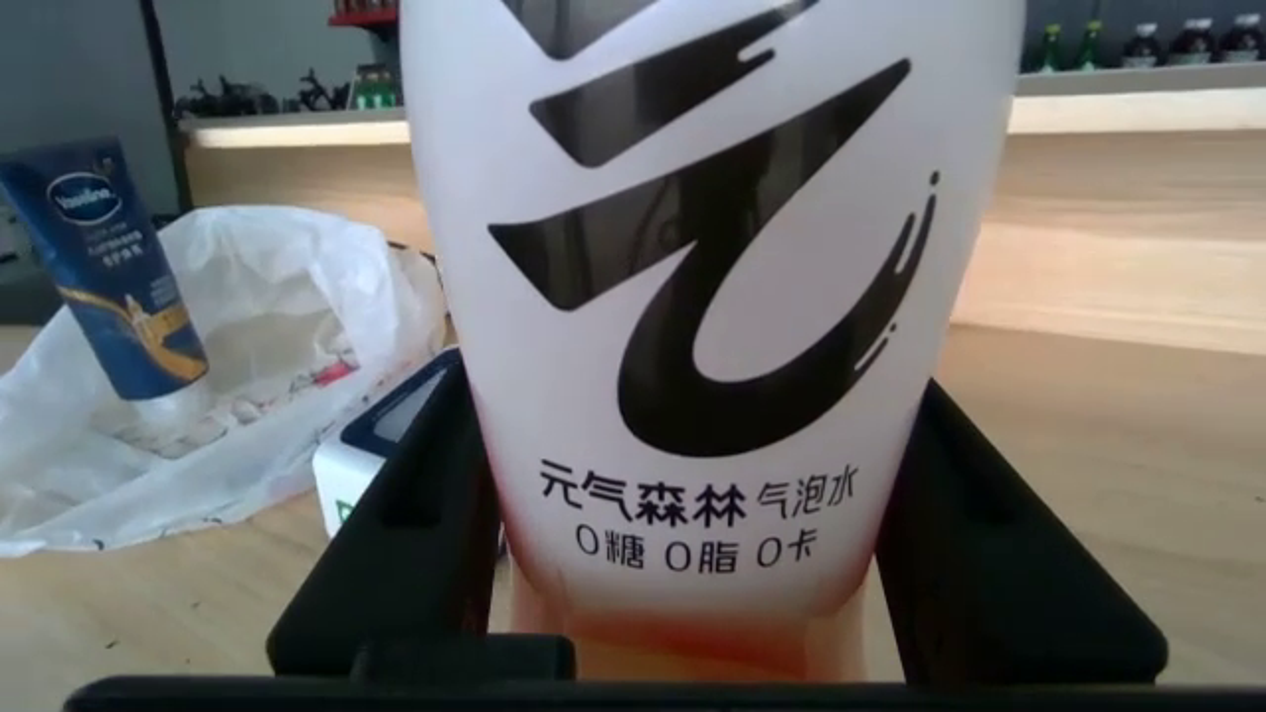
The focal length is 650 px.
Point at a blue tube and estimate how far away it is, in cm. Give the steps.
Pixel: (68, 186)
Endpoints: (52, 146), (155, 397)
Apparent span = √((155 - 52)² + (397 - 146)²) = 271 px
Physical span ≈ 16.8 cm
Depth = focal length · physical span / apparent span = 650 · 16.8 / 271 = 40.3 cm
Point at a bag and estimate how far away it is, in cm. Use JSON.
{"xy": [313, 303], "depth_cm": 54.3}
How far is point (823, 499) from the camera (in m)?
0.077
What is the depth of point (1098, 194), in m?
0.392
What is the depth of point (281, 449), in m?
0.373
